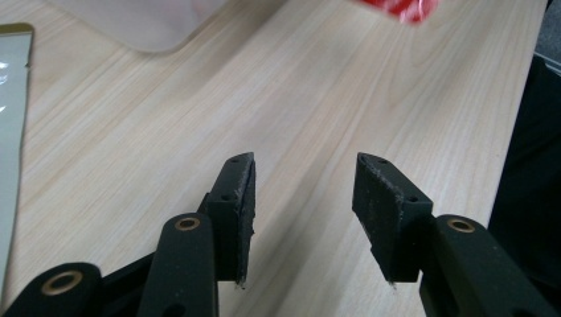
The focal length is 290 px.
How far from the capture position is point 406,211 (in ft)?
0.235

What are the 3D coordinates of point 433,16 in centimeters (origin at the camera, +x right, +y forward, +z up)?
(11.2, 20.8, 10.4)

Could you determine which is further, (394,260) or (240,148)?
(240,148)

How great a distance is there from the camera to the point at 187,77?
168 millimetres

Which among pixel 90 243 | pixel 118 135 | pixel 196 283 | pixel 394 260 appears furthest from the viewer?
pixel 118 135

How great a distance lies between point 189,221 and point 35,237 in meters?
0.104

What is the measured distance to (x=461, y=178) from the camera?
15.3 centimetres

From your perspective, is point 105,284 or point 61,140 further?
point 61,140

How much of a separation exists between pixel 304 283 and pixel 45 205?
12.4 centimetres

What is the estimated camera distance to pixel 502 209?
0.219 m

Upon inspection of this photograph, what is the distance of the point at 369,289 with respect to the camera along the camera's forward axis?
126mm

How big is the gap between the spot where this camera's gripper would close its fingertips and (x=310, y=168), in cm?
3.6

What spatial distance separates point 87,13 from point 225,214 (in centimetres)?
18.6

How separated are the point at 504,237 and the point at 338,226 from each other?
0.512 feet

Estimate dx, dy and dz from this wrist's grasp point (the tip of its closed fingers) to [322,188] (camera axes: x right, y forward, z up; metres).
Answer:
(0.011, 0.032, -0.007)

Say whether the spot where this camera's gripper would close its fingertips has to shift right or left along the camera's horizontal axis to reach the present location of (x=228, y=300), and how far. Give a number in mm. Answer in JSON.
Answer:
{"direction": "left", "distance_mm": 32}

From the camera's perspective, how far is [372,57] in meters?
0.186

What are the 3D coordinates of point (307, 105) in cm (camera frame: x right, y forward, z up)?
(1.6, 16.6, 3.1)

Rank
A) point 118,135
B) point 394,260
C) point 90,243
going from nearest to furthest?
point 394,260
point 90,243
point 118,135

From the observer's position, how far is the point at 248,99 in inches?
6.47

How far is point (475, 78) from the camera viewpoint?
18.6 centimetres

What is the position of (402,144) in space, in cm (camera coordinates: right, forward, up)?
(6.8, 16.0, 0.8)

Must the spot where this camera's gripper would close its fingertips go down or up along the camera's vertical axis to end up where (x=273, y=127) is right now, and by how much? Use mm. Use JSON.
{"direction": "up", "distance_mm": 25}

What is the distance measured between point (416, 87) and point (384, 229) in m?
0.129

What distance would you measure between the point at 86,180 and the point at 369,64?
0.173 metres

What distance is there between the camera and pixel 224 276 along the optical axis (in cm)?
7.5
